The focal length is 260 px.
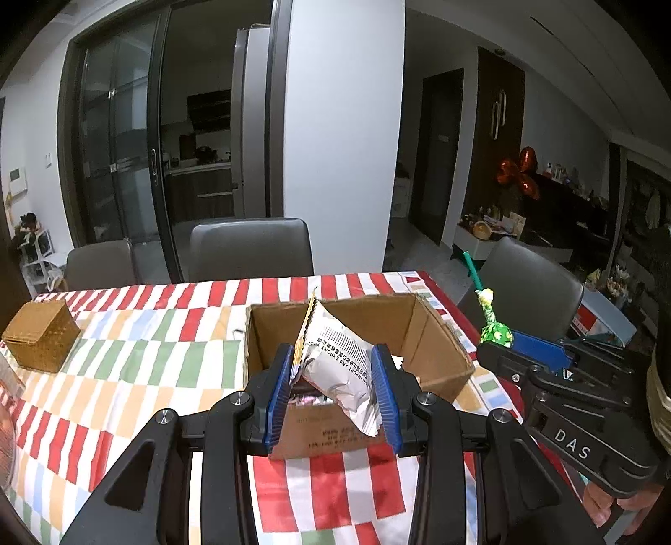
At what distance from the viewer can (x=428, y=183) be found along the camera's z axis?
9.561 feet

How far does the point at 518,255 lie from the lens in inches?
26.25

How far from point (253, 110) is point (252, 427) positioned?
4.972 feet

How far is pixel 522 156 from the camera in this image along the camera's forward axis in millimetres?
1886

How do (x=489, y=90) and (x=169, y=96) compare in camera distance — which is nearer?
(x=489, y=90)

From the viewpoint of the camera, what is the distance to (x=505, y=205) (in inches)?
86.39

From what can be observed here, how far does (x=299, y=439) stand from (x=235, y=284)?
464mm

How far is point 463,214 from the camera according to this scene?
229.2 centimetres

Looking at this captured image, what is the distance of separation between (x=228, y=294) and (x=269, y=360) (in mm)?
285

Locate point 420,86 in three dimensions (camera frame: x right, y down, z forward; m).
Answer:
(1.194, -2.685, 2.560)

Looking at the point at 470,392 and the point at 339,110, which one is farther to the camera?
the point at 339,110

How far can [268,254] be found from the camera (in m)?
0.732

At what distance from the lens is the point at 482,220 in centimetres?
208.5

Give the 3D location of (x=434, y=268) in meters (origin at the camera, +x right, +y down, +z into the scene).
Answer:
(0.962, -0.156, 2.302)

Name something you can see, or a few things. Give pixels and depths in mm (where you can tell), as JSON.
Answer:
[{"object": "woven brown box", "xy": [42, 340]}, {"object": "striped cloth", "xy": [139, 365], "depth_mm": 368}, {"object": "silver snack packet", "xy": [342, 369], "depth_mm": 113}, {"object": "open cardboard box", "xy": [436, 352], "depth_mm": 309}]

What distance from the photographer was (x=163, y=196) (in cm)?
121.6

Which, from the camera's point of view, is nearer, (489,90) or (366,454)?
(366,454)

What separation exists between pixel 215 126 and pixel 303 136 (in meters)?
2.495
